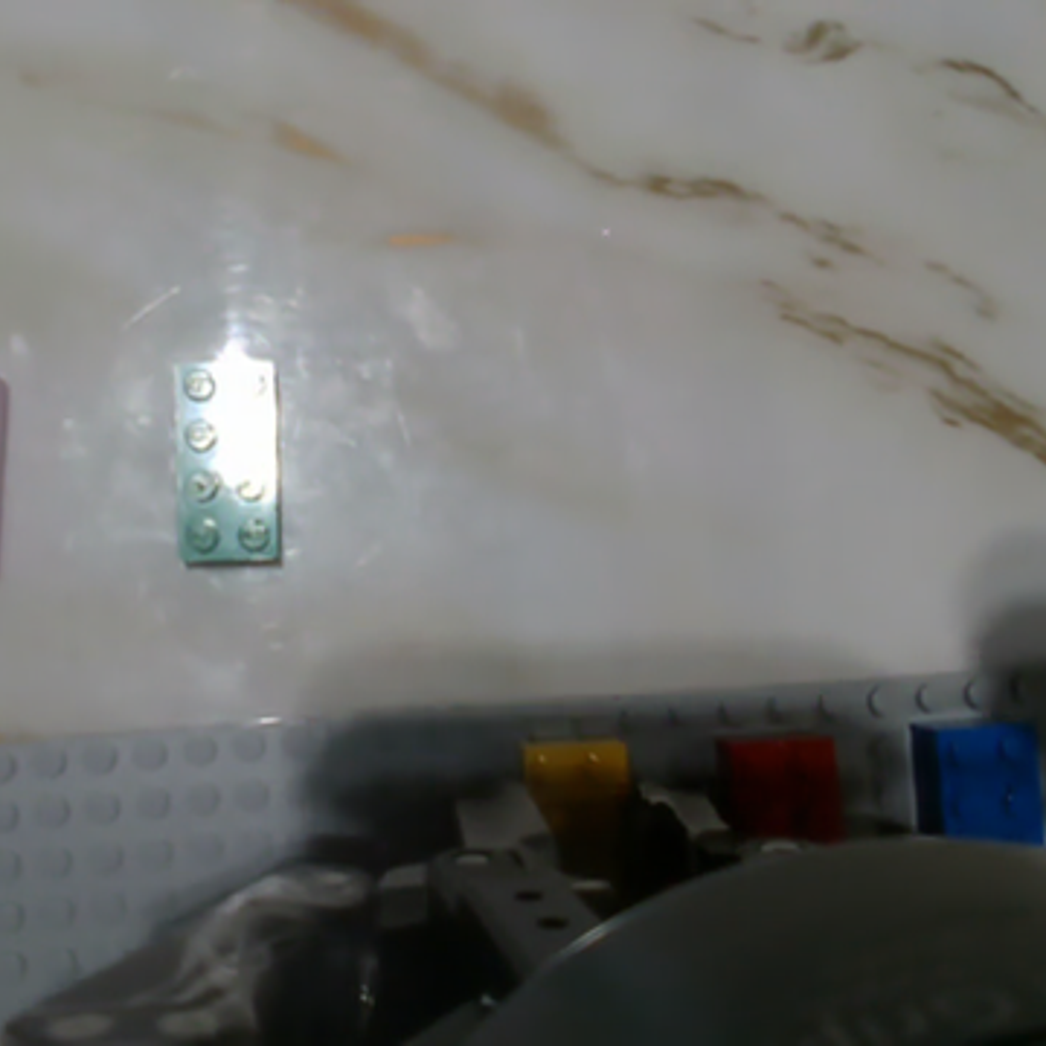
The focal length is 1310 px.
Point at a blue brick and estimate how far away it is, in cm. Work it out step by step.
Pixel: (974, 759)
Edges: (916, 784), (1038, 784)
Size in pixels = 1038 - 916 = 122 px
Real size ~ 1.9 cm
Depth = focal length * real size / size in pixels = 1310 * 1.9 / 122 = 20.4 cm
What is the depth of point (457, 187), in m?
0.220
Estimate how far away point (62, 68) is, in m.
0.218
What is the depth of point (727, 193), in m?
0.222
